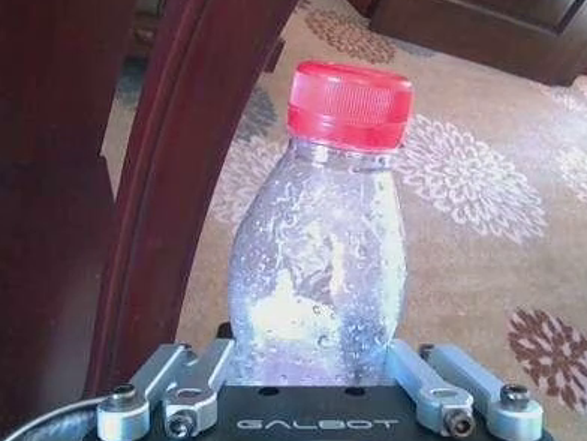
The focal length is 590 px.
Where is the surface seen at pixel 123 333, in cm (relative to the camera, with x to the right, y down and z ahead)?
(-14.6, 9.7, 50.0)

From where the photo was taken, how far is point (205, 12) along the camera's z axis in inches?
13.21

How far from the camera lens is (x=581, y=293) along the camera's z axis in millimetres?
1233

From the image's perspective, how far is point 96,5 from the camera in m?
0.67

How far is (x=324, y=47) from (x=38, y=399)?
128.2 cm

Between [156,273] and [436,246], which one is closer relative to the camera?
[156,273]

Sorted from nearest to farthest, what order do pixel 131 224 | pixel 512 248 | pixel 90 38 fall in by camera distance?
1. pixel 131 224
2. pixel 90 38
3. pixel 512 248

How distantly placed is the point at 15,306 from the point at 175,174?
0.33m

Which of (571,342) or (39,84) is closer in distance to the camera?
(39,84)

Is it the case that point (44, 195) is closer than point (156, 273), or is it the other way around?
point (156, 273)

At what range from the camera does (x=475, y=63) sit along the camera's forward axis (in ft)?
6.59

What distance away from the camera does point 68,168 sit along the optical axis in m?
0.82

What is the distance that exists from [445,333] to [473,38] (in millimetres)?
1296

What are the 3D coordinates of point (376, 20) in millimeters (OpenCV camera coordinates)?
(263, -635, 1849)

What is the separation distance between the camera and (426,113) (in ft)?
5.13

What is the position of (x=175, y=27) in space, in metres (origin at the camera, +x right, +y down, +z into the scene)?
(-0.071, -0.116, 0.348)

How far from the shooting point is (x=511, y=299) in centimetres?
112.5

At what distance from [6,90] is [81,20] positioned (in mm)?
134

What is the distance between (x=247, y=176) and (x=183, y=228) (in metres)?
0.62

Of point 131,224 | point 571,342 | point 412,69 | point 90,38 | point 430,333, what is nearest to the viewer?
point 131,224

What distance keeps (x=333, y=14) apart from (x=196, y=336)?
135.2 cm

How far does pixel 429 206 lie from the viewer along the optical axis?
1.24 meters

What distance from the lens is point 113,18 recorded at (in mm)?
695
